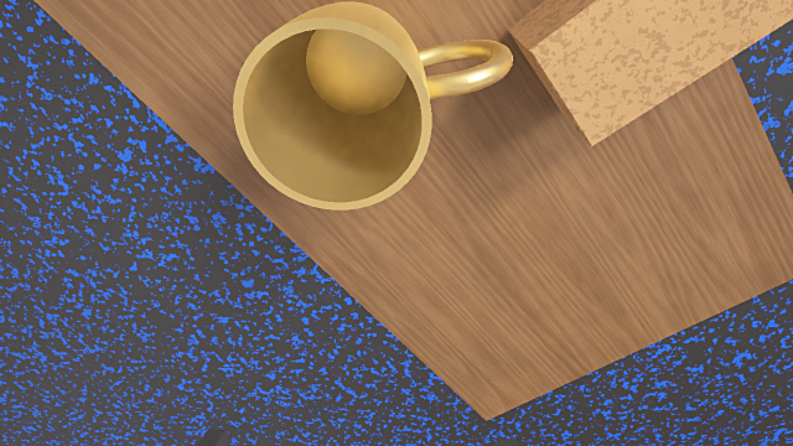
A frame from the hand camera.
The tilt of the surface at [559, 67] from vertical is 90 degrees.
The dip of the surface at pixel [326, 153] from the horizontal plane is 87 degrees.
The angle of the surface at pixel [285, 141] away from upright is 2 degrees.
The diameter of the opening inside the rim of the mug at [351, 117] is 74 mm.
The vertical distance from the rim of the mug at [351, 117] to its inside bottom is 103 mm.
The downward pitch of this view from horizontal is 59 degrees.
